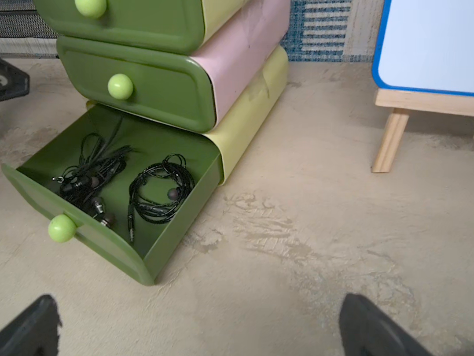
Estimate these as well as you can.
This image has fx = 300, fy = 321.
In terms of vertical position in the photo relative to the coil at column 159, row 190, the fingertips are further down.
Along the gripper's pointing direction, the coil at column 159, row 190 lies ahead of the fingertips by 22.3 cm.
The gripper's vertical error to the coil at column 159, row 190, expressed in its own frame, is 11.0 cm down.
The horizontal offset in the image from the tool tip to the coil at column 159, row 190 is 5.0 cm to the left.
